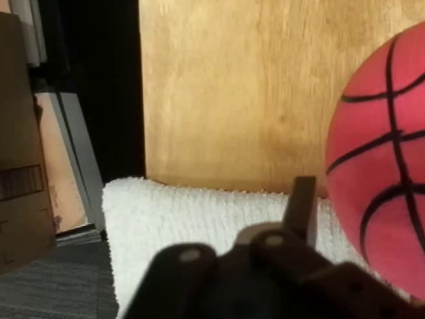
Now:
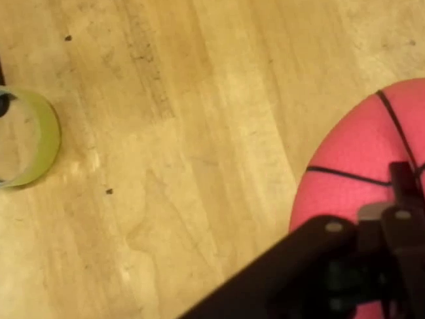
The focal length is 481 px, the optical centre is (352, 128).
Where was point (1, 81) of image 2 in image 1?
out of view
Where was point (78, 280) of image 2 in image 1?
[311, 37]
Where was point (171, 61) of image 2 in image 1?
out of view
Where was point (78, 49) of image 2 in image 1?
out of view
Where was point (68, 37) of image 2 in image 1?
out of view
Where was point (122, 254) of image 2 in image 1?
[387, 19]
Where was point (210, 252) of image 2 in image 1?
out of view
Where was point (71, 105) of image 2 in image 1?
out of view
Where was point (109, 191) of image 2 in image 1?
out of view
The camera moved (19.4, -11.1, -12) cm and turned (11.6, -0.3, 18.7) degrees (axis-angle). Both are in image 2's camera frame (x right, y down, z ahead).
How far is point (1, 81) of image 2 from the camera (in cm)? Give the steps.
Same point in image 1: out of view, so can't triangulate
Depth: about 41.9 cm
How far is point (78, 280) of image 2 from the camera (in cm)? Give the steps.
Same point in image 1: (311, 37)
Lens distortion: small
With the camera's turn undone = (311, 37) rotated by (-11.6, 0.3, -18.7) degrees = (303, 151)
Parallax in x = 303 - 78 = 225 px
Pixels from centre = 303 - 352 = -49 px
Depth = (focal length * move right - pixels from centre * move ahead) / parallax = (481 * 19.4 - (-49) * (-12)) / 225 = (9331.4 - 588) / 225 = 8743.4 / 225 = 38.9 cm
